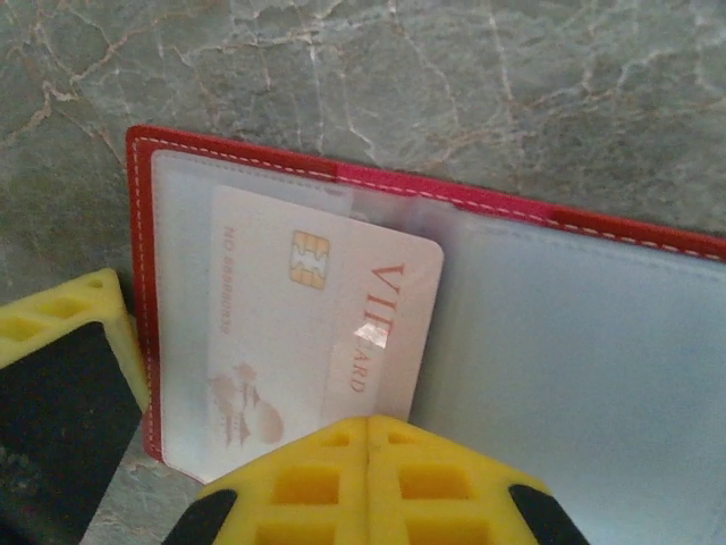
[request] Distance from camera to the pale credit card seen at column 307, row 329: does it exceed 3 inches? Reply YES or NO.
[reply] YES
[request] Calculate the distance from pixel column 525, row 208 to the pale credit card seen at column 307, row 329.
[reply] roughly 2.2 inches
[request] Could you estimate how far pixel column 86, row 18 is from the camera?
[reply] roughly 4.5 inches
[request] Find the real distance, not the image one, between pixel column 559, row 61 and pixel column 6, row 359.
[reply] roughly 4.5 inches
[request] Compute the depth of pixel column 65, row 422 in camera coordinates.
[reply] roughly 3.7 inches
